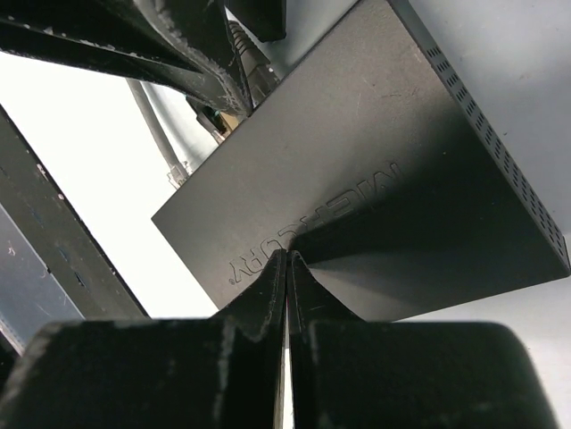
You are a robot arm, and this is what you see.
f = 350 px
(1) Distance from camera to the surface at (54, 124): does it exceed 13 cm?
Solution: Yes
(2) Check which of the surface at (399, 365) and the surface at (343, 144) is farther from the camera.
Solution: The surface at (343, 144) is the farther one.
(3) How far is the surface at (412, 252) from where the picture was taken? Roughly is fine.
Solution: Close to 12 cm.
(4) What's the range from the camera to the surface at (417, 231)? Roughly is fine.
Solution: 12 cm or so.
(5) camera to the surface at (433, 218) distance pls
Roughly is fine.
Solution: Roughly 11 cm from the viewpoint.
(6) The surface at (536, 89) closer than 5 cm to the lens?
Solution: No
